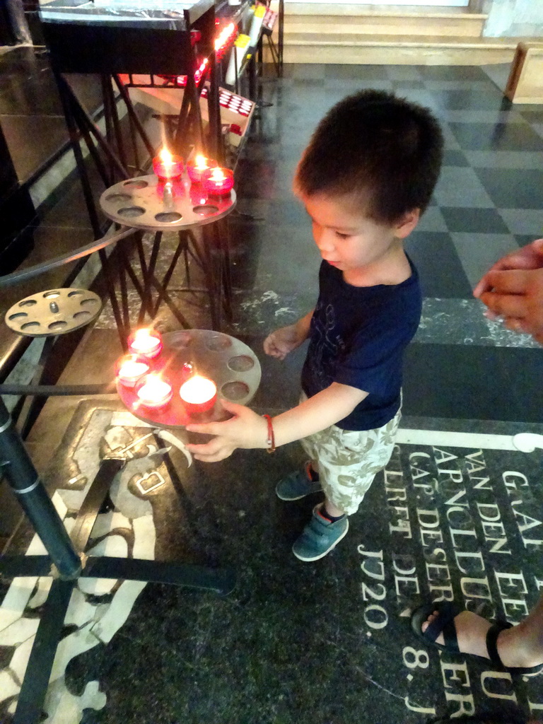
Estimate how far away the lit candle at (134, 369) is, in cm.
92.5
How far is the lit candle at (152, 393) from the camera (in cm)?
88.8
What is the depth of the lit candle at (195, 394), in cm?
86.1
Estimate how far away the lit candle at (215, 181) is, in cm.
125.1
